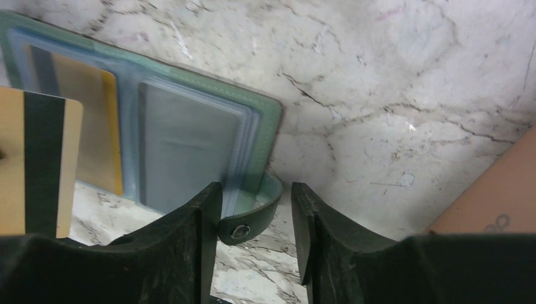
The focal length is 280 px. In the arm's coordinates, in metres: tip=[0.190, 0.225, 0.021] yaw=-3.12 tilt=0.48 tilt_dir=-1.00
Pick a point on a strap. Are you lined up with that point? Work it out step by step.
Strap: pixel (243, 226)
Going straight down, the gripper lands at: (257, 187)
Offset right in the picture ≈ 0.000 m
Offset up in the picture ≈ -0.006 m
Picture right, in the arm's axes = (cos(yaw), sin(yaw)) = (cos(-3.12), sin(-3.12)) = (-1.000, -0.022)
Picture up, in the arm's axes = (-sin(yaw), cos(yaw)) = (0.022, -1.000)
Move = offset right × picture right + offset up × picture up = 0.000 × (-1.000, -0.022) + (-0.006) × (0.022, -1.000) = (0.000, 0.006) m
Target = tip + move = (0.190, 0.225) + (0.000, 0.006) = (0.190, 0.231) m
Length of the move = √(0.000² + 0.006²) = 0.006 m
Lined up (within 0.02 m)? 0.006 < 0.02, so yes
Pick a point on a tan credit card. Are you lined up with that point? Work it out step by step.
Tan credit card: pixel (40, 116)
Going straight down, the gripper lands at: (257, 187)
Offset right in the picture ≈ -0.078 m
Offset up in the picture ≈ 0.048 m
Picture right, in the arm's axes = (cos(yaw), sin(yaw)) = (cos(-3.12), sin(-3.12)) = (-1.000, -0.022)
Picture up, in the arm's axes = (-sin(yaw), cos(yaw)) = (0.022, -1.000)
Move = offset right × picture right + offset up × picture up = -0.078 × (-1.000, -0.022) + 0.048 × (0.022, -1.000) = (0.079, -0.046) m
Target = tip + move = (0.190, 0.225) + (0.079, -0.046) = (0.269, 0.179) m
Length of the move = √(0.079² + (-0.046)²) = 0.091 m
Lined up (within 0.02 m)? 0.091 ≥ 0.02, so no
